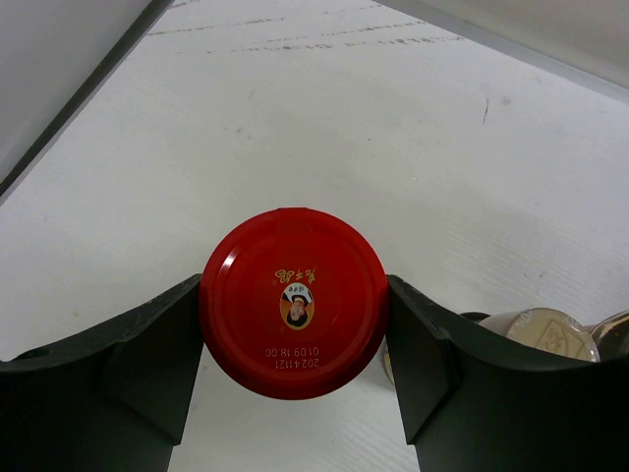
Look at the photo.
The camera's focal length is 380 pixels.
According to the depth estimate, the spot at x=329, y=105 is 311 mm from the camera.
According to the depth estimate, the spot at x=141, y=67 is 324 mm from the camera.
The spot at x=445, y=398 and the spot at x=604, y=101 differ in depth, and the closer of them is the spot at x=445, y=398.
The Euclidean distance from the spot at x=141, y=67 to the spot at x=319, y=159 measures 177 mm.
